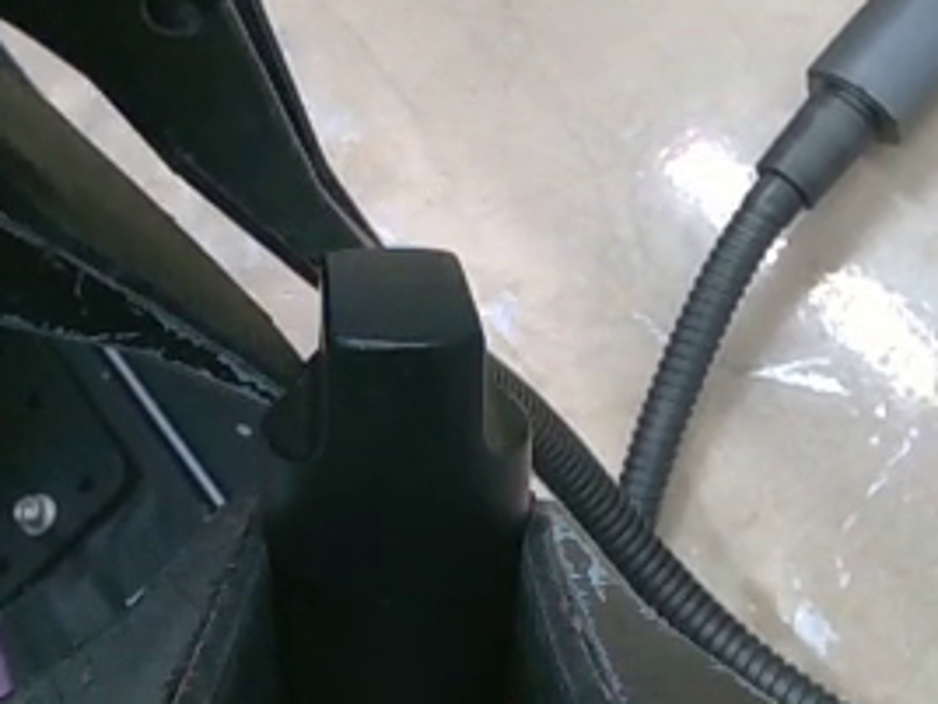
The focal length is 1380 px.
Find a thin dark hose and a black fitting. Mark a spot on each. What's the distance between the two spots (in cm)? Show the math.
Thin dark hose: at (768, 211), depth: about 36.7 cm
Black fitting: at (400, 457), depth: about 11.7 cm
Difference across the image: about 10.8 cm
Depth difference = 36.7 - 11.7 = 25.0 cm
Straight-line distance = sqrt(difference across the image^2 + depth difference^2) = sqrt(10.8^2 + 25.0^2) = 27.2 cm
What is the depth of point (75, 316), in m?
0.165
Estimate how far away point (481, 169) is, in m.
0.441
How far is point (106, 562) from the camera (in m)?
0.448
